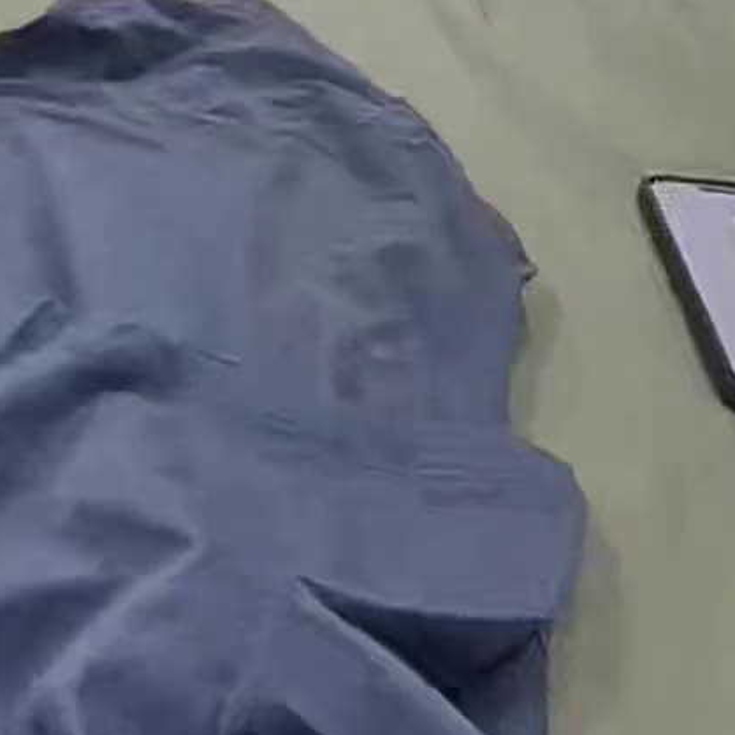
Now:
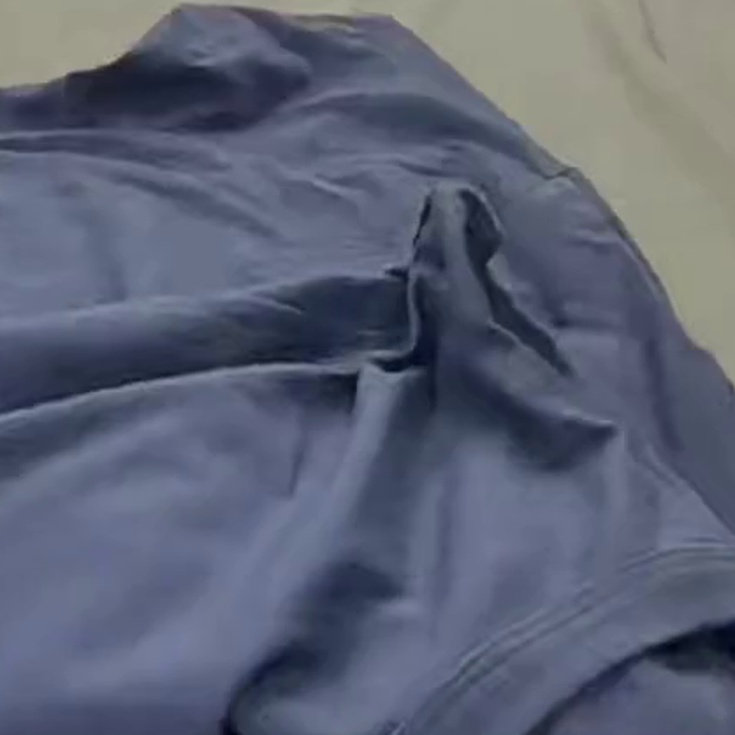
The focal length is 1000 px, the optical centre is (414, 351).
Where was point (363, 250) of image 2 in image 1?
[235, 165]
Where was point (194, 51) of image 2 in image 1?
[91, 17]
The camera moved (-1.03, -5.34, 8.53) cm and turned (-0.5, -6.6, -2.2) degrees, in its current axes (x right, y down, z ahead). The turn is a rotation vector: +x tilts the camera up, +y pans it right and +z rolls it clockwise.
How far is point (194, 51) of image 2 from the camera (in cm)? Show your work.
In image 1: (91, 17)
Lens distortion: too large to triangulate
Depth: about 40.5 cm
